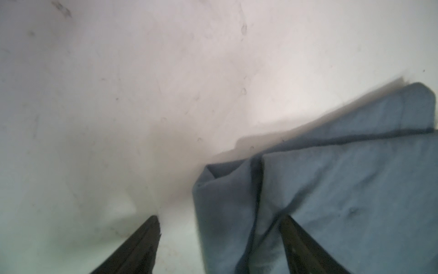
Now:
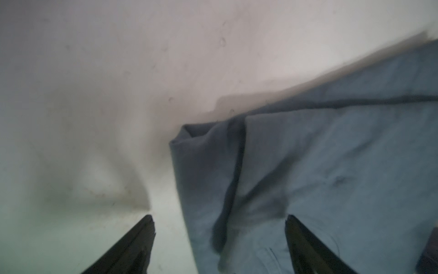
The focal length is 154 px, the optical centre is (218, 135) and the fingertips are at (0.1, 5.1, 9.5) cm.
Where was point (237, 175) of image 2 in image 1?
[256, 212]
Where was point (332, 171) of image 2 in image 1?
[344, 203]
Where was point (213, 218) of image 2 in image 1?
[235, 260]
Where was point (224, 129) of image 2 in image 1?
[248, 168]
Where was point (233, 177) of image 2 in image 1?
[254, 215]
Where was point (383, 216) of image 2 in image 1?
[402, 249]
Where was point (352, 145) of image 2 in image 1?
[359, 177]
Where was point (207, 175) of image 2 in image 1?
[232, 215]
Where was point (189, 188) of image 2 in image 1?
[214, 230]
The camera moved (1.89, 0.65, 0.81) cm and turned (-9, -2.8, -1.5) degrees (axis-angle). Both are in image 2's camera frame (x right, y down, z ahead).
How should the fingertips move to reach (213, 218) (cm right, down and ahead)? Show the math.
In image 1: (235, 260)
Lens distortion: small
Corrected for the turn = (235, 260) rotated by (9, 2.8, 1.5) degrees = (238, 225)
Disparity in x = 238 - 213 = 25 px
Pixels from centre = 238 - 218 = 20 px
Depth = (focal length * move right - pixels from centre * move ahead) / disparity = (154 * 1.89 - 20 * 0.81) / 25 = (291.06 - 16.2) / 25 = 274.86 / 25 = 11.0 cm
Right of the camera ≈ -0.3 cm
Down from the camera ≈ 5.5 cm
Offset = (right, down, depth) - fingertips = (-0.3, 5.5, 11.0) - (0.1, 5.1, 9.5) = (-0.4, 0.4, 1.5) cm
Between the fingers? maybe
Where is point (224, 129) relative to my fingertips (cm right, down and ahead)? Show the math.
In image 1: (248, 168)
Lens distortion: small
Corrected for the turn = (248, 168) rotated by (9, 2.8, 1.5) degrees = (255, 144)
Disparity in x = 255 - 224 = 31 px
Pixels from centre = 255 - 218 = 37 px
Depth = (focal length * move right - pixels from centre * move ahead) / disparity = (154 * 1.89 - 37 * 0.81) / 31 = (291.06 - 29.97) / 31 = 261.09 / 31 = 8.4 cm
Right of the camera = (x - centre x) * depth / focal length = (224 - 218) * 8.4 / 154 = 0.3 cm
Down from the camera = (y - centre y) * depth / focal length = (129 - 135) * 8.4 / 154 = -0.3 cm
Offset = (right, down, depth) - fingertips = (0.3, -0.3, 8.4) - (0.1, 5.1, 9.5) = (0.2, -5.4, -1.1) cm
Between the fingers? no
